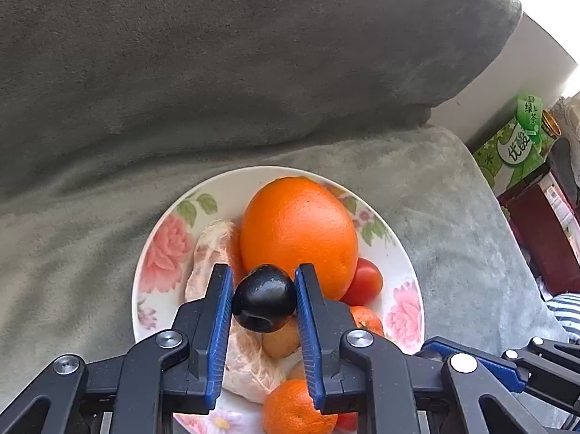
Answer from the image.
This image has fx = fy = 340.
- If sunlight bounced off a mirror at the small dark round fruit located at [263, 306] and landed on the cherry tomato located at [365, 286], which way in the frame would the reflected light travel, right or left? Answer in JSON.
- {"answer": "right"}
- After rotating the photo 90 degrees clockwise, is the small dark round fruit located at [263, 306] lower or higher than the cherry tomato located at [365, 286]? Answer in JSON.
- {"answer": "higher"}
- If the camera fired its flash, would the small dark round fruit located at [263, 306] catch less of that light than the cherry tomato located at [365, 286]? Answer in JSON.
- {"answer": "no"}
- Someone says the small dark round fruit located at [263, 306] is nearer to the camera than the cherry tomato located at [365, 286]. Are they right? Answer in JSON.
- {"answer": "yes"}
